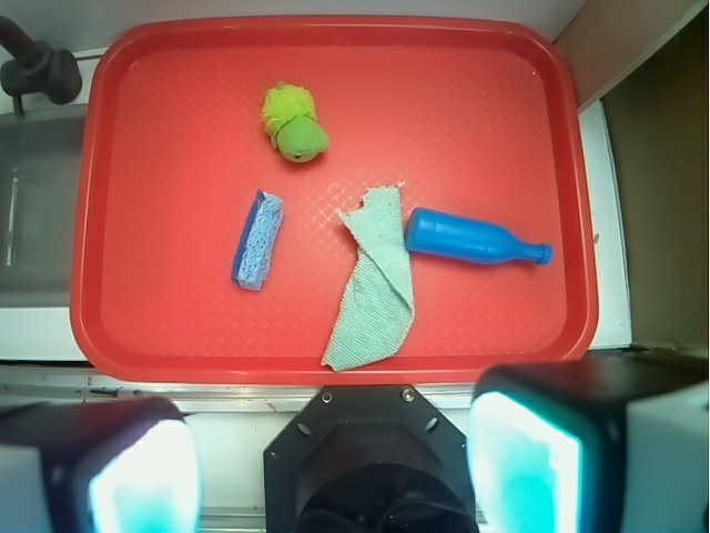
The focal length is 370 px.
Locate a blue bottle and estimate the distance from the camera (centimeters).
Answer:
(470,240), 28.5 centimeters

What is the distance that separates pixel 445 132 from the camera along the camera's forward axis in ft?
1.047

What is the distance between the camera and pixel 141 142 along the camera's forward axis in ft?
1.039

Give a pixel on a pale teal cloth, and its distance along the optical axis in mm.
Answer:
[376, 283], 296 mm

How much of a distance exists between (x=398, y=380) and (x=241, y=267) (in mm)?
152

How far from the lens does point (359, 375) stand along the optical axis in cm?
28.3

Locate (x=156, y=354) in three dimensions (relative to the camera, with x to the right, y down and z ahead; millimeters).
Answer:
(-150, 69, 299)

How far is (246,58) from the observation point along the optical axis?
1.068 ft

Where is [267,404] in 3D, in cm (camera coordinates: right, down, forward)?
(-5.8, 11.1, 30.3)

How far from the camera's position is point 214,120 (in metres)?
0.319

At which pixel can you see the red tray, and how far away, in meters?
(489, 100), 0.323 meters

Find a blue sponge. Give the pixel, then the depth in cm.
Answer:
[259,240], 29.1 cm

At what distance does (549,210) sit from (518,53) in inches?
5.94

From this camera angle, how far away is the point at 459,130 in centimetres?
31.9

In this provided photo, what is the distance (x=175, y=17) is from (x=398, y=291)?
315 millimetres

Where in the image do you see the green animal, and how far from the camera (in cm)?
(294, 122), 29.7 cm

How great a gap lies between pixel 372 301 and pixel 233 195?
0.148 metres

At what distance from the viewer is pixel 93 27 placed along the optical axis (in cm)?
31.4

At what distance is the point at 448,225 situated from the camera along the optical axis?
0.284 m
